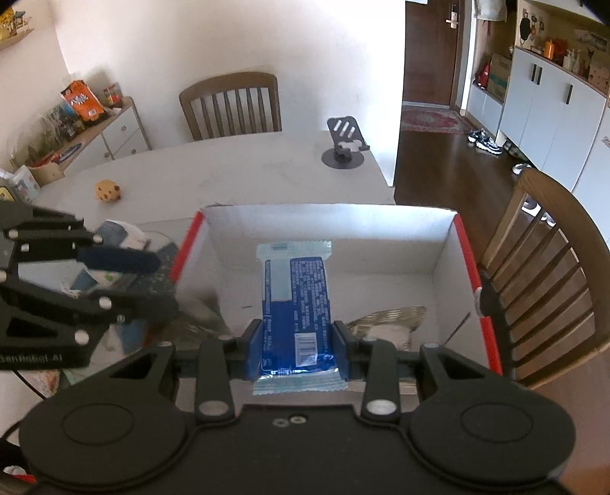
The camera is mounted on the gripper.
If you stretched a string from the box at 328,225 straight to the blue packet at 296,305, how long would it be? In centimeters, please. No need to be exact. Best guess: 17 centimeters.
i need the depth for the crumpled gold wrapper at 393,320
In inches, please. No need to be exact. Around 11 inches.
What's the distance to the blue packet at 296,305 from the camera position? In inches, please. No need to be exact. Depth: 6 inches.
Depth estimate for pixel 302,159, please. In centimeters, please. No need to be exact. About 54 centimeters.
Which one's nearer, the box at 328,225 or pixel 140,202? The box at 328,225, I think.
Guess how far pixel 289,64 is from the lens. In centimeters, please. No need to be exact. 101 centimeters, roughly.
